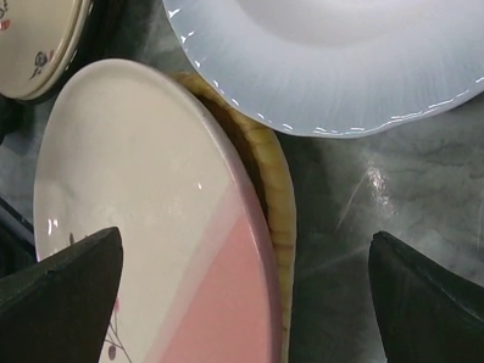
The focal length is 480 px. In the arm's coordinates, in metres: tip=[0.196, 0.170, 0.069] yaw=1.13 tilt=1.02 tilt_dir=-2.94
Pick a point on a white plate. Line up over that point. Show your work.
White plate: pixel (351, 14)
Going straight down, the gripper lands at: (351, 214)
Offset right in the image ≈ 0.010 m
Offset up in the image ≈ 0.073 m
Image right, in the arm's axes = (cos(yaw), sin(yaw)) = (cos(1.13), sin(1.13)) = (0.427, 0.904)
Image up, in the arm's axes = (-sin(yaw), cos(yaw)) = (-0.904, 0.427)
Move = offset right · image right + offset up · image up = 0.010 · (0.427, 0.904) + 0.073 · (-0.904, 0.427) = (-0.062, 0.040) m
Goal = tip + move = (0.196, 0.170) + (-0.062, 0.040) = (0.134, 0.210) m
Length of the move = √((-0.062)² + 0.040²) = 0.074 m
Lined up before the move (within 0.02 m)? 0.074 ≥ 0.02, so no
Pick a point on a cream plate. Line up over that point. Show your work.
Cream plate: pixel (137, 160)
Going straight down, the gripper lands at: (351, 214)
Offset right in the image ≈ -0.096 m
Offset up in the image ≈ 0.019 m
Image right, in the arm's axes = (cos(yaw), sin(yaw)) = (cos(1.13), sin(1.13)) = (0.427, 0.904)
Image up, in the arm's axes = (-sin(yaw), cos(yaw)) = (-0.904, 0.427)
Move = offset right · image right + offset up · image up = -0.096 · (0.427, 0.904) + 0.019 · (-0.904, 0.427) = (-0.058, -0.079) m
Goal = tip + move = (0.196, 0.170) + (-0.058, -0.079) = (0.138, 0.091) m
Length of the move = √((-0.058)² + (-0.079)²) = 0.098 m
Lined up before the move (within 0.02 m)? 0.098 ≥ 0.02, so no
